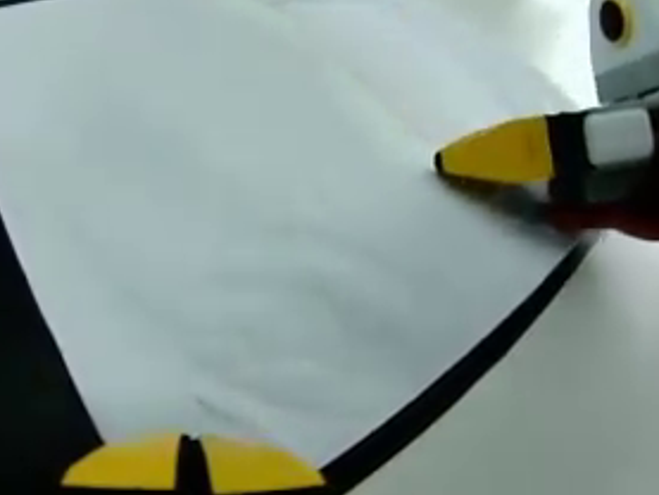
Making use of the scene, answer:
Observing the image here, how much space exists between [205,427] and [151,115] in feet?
0.44

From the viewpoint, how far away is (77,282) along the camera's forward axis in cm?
13.8

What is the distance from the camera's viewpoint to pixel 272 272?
0.17 meters

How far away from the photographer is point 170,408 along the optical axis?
0.12 m

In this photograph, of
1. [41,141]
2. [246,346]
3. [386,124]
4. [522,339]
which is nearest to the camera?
[246,346]

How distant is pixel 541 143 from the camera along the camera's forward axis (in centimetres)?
19.3

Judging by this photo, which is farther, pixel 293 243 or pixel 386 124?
pixel 386 124

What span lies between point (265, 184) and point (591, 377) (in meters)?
0.16

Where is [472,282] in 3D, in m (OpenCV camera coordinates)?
(0.056, 0.014, 0.190)

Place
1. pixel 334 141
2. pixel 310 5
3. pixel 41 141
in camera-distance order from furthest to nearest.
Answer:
pixel 310 5, pixel 334 141, pixel 41 141

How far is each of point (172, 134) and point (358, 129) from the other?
0.09 meters

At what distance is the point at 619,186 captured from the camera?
0.20 meters

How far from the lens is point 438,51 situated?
33.2 cm

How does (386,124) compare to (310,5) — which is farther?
(310,5)

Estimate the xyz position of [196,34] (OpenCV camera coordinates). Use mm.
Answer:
(-69, -117, 251)

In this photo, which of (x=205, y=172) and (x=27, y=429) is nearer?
(x=27, y=429)

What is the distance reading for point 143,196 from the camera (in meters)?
0.17

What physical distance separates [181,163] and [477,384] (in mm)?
138

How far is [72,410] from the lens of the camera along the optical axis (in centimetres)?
11.6

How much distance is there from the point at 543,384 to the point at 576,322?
0.05 meters

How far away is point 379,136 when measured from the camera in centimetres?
23.2

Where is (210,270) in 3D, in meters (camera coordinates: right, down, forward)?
(-0.038, 0.007, 0.158)

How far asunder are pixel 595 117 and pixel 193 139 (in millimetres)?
171
